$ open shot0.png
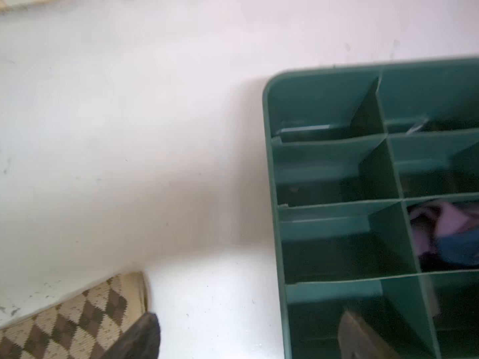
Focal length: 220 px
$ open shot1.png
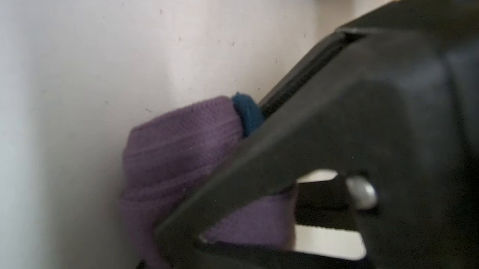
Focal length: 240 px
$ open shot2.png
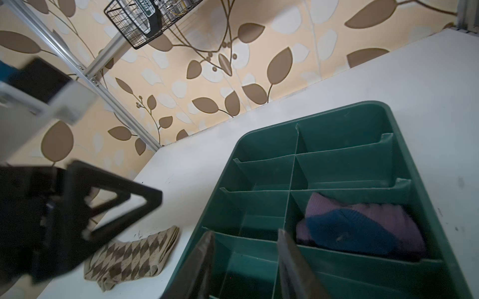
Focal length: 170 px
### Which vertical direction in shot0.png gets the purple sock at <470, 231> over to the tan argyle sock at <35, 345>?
Down.

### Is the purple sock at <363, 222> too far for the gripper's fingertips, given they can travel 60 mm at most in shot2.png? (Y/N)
Y.

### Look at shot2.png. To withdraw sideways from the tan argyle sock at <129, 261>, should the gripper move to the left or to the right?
Right.

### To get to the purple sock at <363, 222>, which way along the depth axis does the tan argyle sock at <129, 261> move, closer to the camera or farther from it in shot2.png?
Closer.

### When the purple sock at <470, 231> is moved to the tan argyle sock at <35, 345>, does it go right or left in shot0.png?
Left.

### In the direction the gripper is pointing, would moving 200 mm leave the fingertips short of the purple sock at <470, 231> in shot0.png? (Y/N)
N.

